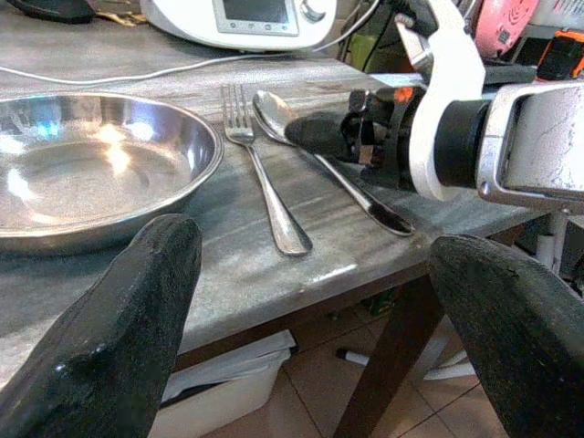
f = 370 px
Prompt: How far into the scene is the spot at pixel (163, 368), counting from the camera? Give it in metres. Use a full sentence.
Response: Looking through the camera, the spot at pixel (163, 368) is about 0.075 metres away.

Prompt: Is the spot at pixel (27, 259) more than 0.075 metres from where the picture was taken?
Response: Yes.

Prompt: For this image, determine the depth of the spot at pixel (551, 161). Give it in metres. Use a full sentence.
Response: Seen from the camera, the spot at pixel (551, 161) lies at a depth of 0.151 metres.

